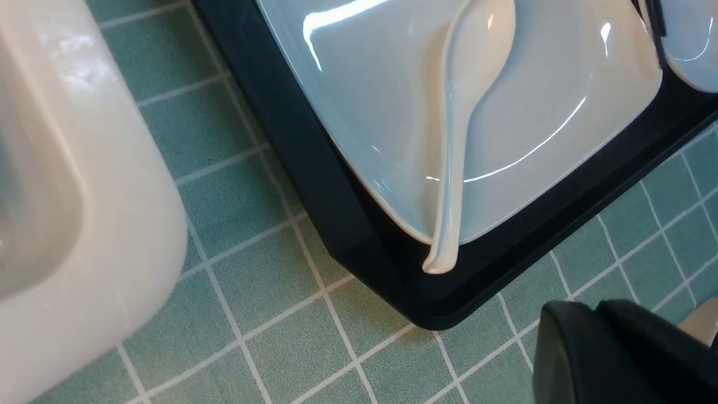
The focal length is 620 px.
Relative to the camera, the spot at (199,298) is deeper than the spot at (625,358) by 19 cm.
The depth of the spot at (217,33) is 27 cm.
Of the spot at (418,35) and the spot at (712,231), the one with the larger depth is the spot at (712,231).
From the lens, the spot at (372,366) is about 32 cm away.
The z-distance from the camera to the spot at (370,240) is 29 cm.
The direct distance between the spot at (712,231) and the spot at (625,358) works out to 41 cm.
Taking depth into account, the spot at (217,33) and the spot at (370,240) are 12 cm apart.
